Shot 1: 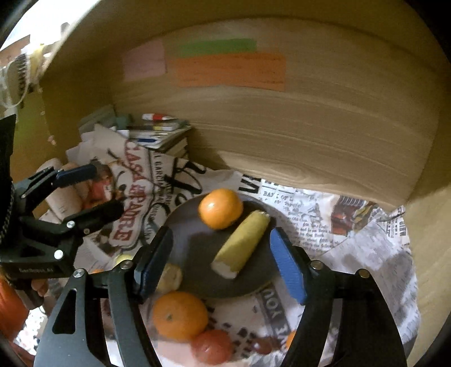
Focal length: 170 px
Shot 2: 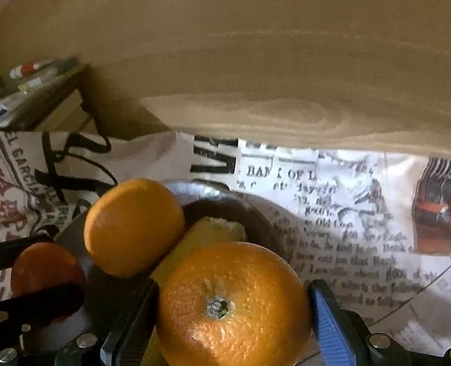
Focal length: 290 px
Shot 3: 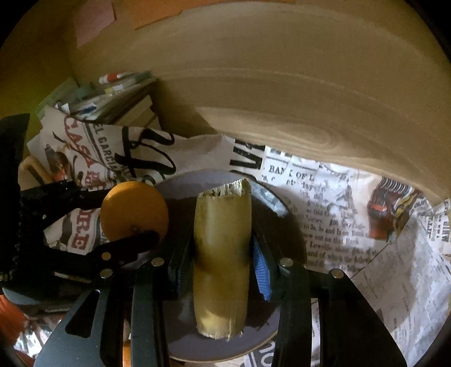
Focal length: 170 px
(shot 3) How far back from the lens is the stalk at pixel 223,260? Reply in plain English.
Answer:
It's about 94 mm away.
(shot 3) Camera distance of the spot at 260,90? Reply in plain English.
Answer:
I'd estimate 168 mm.
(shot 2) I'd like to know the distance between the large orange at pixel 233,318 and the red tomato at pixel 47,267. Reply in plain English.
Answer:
It comes to 117 mm.
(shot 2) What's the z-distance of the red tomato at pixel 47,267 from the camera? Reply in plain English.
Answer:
137 mm from the camera.
